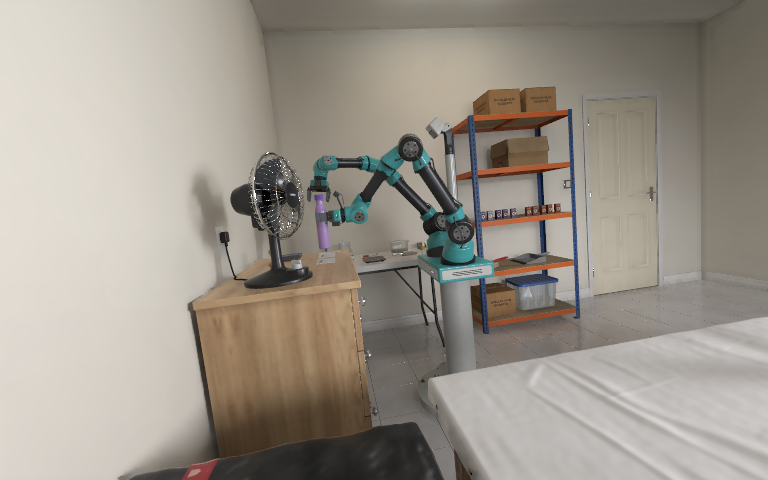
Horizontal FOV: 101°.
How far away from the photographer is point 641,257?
3425 mm

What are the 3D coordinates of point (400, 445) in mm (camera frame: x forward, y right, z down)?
(545, 28, 351)

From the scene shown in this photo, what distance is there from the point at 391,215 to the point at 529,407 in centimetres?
243.4

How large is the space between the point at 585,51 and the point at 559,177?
4.060 feet

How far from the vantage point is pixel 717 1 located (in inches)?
114.69

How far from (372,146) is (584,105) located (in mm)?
2154

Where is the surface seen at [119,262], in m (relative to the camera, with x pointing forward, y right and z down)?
(0.614, -0.508, 0.043)

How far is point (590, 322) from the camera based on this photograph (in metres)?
2.720

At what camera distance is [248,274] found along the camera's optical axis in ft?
3.957

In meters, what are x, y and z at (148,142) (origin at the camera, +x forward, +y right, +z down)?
(0.763, -0.562, -0.233)

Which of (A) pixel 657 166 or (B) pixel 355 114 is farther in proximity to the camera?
(A) pixel 657 166

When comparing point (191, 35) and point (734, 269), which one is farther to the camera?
point (734, 269)

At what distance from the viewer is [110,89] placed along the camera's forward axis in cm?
64.7

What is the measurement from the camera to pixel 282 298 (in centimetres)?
89.3

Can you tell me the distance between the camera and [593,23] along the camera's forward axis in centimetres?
308.1

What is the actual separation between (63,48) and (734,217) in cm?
484.6

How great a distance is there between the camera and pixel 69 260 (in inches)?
19.72

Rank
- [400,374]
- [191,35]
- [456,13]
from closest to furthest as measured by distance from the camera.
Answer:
[191,35], [400,374], [456,13]

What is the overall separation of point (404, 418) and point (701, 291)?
3.404m

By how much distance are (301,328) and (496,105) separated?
97.94 inches

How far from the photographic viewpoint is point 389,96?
286.9 cm

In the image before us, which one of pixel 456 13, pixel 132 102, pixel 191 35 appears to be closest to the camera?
pixel 132 102

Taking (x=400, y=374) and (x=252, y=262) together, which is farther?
(x=400, y=374)
